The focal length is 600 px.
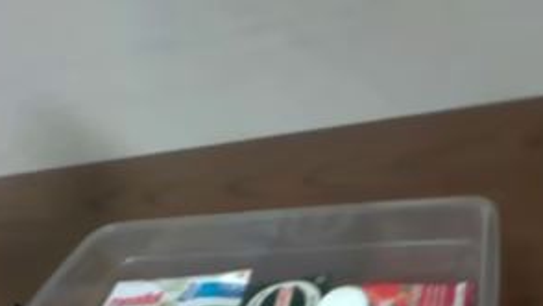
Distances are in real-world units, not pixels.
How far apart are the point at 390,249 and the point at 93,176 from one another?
52.6 cm

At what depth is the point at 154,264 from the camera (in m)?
0.495

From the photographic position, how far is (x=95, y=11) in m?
0.719

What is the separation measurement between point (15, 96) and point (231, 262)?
493 millimetres

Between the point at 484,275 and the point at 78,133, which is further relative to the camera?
the point at 78,133

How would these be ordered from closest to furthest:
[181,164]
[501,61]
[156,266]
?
[156,266] → [501,61] → [181,164]

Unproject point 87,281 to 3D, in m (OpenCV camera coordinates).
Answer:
(-0.137, 0.098, 0.481)

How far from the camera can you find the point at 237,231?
0.454 metres

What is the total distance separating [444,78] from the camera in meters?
0.642

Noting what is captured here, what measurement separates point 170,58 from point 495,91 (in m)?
0.376

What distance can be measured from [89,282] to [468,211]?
0.291m

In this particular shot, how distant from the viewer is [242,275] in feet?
1.494

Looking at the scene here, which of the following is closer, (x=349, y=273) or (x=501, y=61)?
(x=349, y=273)

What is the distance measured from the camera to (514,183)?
520mm

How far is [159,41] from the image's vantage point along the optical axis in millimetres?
716

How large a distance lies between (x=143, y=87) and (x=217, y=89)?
0.096m

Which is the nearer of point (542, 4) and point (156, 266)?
point (156, 266)

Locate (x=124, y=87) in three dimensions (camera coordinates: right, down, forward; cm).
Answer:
(-17.7, -8.1, 77.0)

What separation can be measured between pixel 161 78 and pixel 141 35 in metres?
0.056

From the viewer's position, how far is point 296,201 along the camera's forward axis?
0.617 meters

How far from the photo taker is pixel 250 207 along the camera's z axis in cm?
63.7

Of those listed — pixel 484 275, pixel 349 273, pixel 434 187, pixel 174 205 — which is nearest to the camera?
pixel 484 275

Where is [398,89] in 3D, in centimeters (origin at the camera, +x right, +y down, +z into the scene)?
(14.4, -7.2, 66.5)
